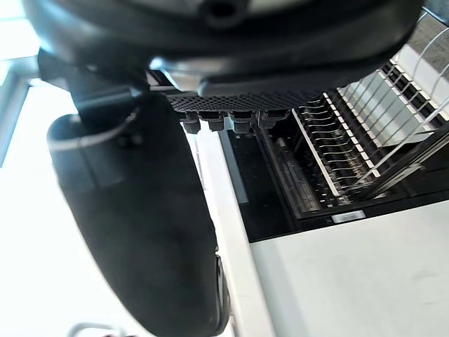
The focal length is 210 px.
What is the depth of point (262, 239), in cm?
36.6
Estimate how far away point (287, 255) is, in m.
0.353
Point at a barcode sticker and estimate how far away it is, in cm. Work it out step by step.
Location: (358, 214)
Edge pixels: (332, 220), (364, 213)
Size in pixels = sqrt((364 - 332)**2 + (220 - 213)**2) = 33 px
Physical size ~ 6.6 cm
Depth = focal length * physical size / size in pixels = 210 * 6.6 / 33 = 42.0 cm
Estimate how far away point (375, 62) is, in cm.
5.0
